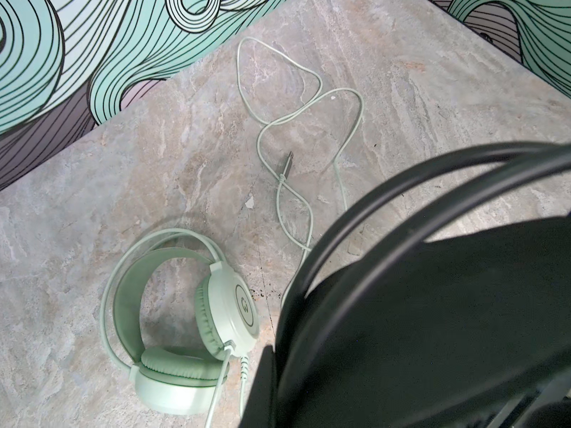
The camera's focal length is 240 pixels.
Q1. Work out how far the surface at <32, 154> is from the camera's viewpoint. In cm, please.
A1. 44.1 cm

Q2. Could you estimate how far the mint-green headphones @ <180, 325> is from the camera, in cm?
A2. 35.0 cm

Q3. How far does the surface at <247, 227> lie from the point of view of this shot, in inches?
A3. 15.4 in

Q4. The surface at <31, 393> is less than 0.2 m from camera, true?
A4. no

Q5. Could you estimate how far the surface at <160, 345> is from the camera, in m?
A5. 0.342 m

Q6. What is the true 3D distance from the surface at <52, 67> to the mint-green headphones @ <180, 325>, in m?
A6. 0.437 m

